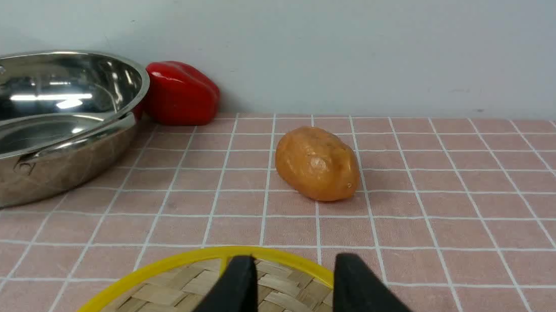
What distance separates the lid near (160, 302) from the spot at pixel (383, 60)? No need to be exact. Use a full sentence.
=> The actual distance between the lid near (160, 302) and the spot at pixel (383, 60) is close to 378mm.
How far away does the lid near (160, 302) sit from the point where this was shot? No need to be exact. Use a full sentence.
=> The estimated depth of the lid near (160, 302) from the camera is 309mm.
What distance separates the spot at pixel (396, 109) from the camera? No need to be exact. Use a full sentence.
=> The camera is separated from the spot at pixel (396, 109) by 580mm.
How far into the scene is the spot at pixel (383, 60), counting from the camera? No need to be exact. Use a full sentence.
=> The spot at pixel (383, 60) lies at roughly 544mm from the camera.
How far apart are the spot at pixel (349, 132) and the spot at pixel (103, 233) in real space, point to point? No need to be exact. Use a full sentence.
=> The spot at pixel (349, 132) and the spot at pixel (103, 233) are 287mm apart.
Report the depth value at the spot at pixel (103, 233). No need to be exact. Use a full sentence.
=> Along the camera's viewing axis, the spot at pixel (103, 233) is 383mm out.
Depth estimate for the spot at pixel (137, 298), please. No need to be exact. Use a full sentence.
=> Relative to the camera, the spot at pixel (137, 298) sits at a depth of 312mm.
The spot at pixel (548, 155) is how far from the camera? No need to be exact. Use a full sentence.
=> The distance from the camera to the spot at pixel (548, 155) is 474mm.
